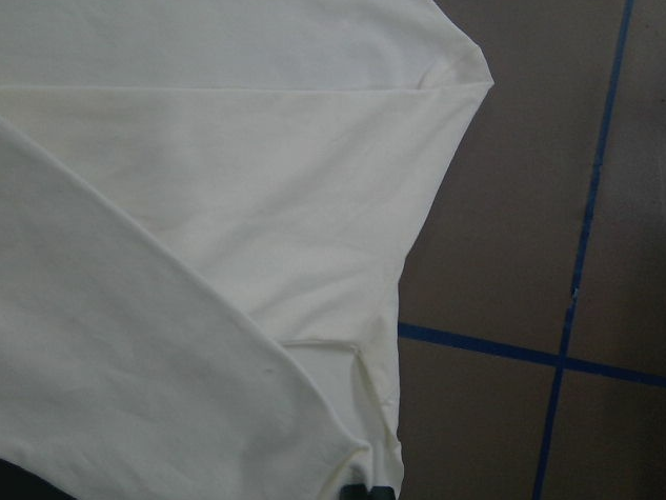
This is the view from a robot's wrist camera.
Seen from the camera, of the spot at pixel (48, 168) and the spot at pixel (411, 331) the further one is the spot at pixel (411, 331).
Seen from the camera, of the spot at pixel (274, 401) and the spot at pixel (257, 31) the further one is the spot at pixel (257, 31).
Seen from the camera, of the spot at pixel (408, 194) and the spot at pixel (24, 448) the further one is the spot at pixel (408, 194).
